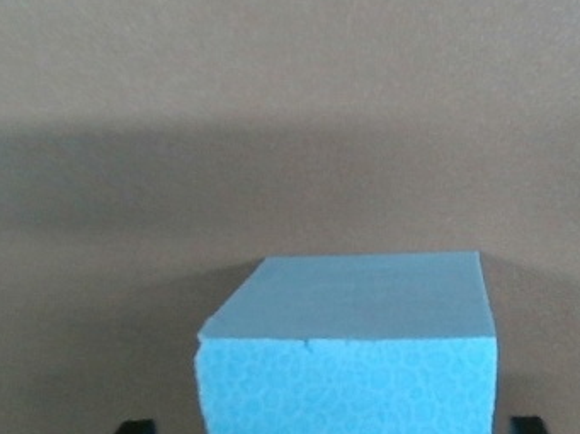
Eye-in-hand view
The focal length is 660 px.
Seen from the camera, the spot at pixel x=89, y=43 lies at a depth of 18.2 centimeters.
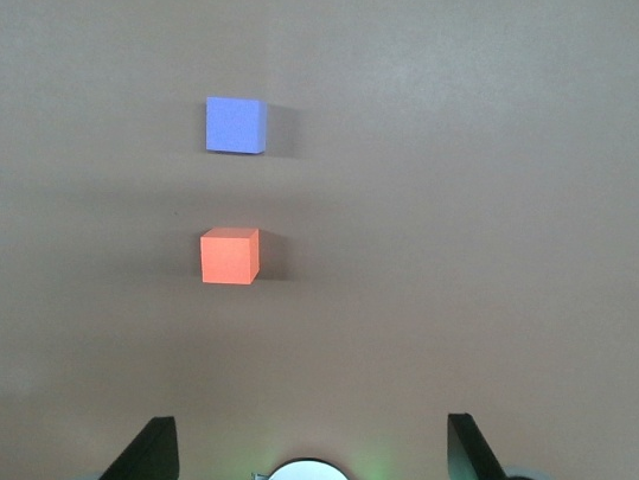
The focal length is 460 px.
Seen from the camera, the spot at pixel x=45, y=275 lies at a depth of 67.0 centimeters.
